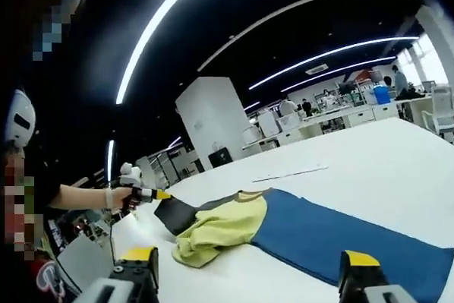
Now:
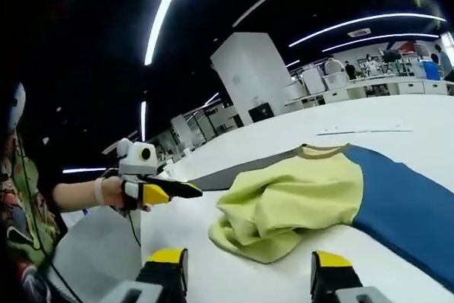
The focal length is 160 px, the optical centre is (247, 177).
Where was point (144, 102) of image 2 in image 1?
[112, 141]
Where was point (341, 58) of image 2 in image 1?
[299, 96]
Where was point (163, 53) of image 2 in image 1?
[134, 94]
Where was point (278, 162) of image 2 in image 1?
[220, 205]
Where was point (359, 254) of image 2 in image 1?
[250, 258]
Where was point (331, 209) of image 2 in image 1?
[236, 234]
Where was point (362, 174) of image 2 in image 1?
[266, 210]
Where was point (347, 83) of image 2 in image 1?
[300, 123]
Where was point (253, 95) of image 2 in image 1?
[213, 140]
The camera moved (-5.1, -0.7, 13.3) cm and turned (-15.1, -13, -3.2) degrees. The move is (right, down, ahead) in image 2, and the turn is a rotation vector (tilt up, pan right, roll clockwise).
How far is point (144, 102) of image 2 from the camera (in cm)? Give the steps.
Same point in image 1: (112, 141)
Lens distortion: too large to triangulate
Depth by eye ≈ 333.6 cm
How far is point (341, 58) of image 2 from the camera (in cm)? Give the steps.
Same point in image 1: (299, 96)
Lens distortion: too large to triangulate
Depth by eye ≈ 404.4 cm
